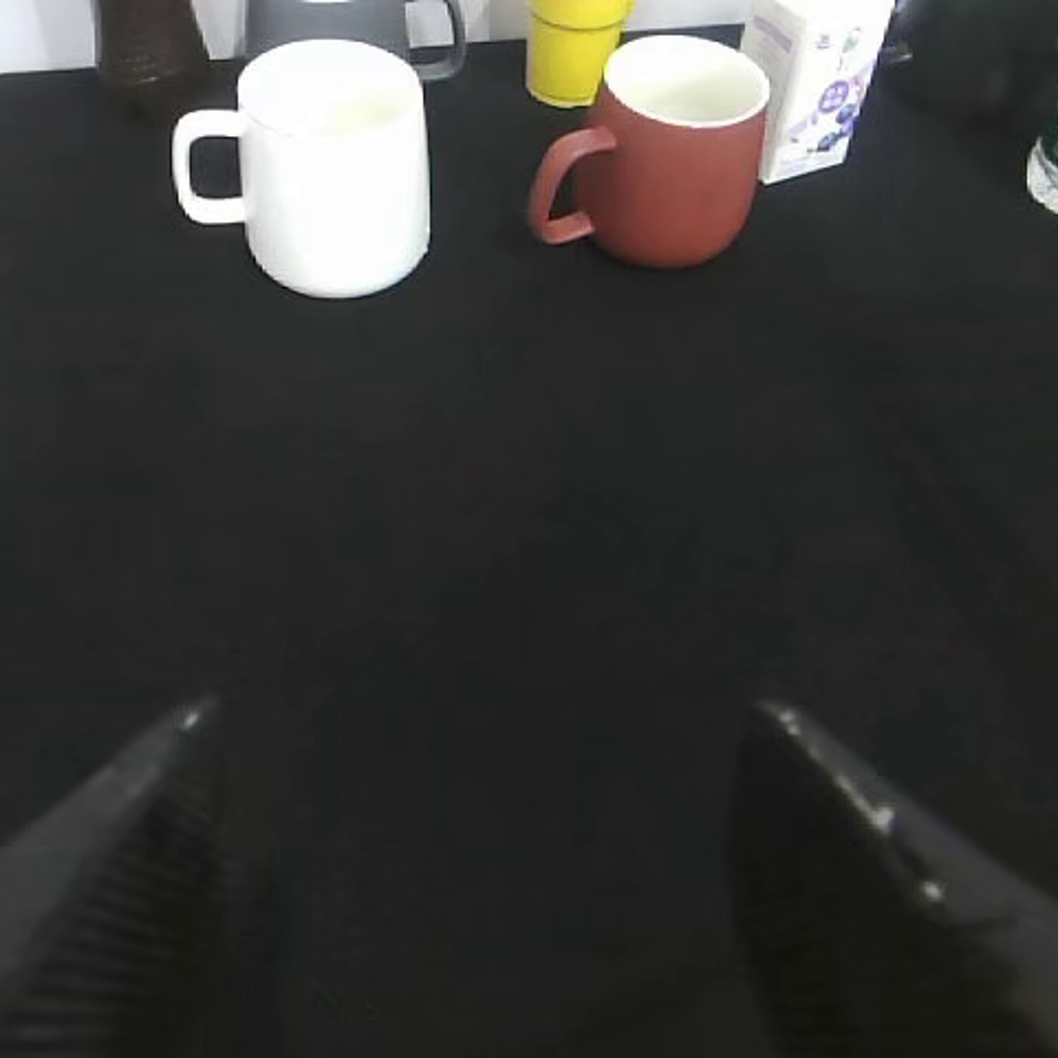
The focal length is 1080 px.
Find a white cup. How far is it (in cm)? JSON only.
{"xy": [329, 109], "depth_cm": 50.2}
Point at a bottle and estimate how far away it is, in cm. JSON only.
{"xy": [153, 56], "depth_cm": 56.0}
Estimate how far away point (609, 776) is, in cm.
34.3
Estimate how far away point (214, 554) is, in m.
0.395
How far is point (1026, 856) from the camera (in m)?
0.331
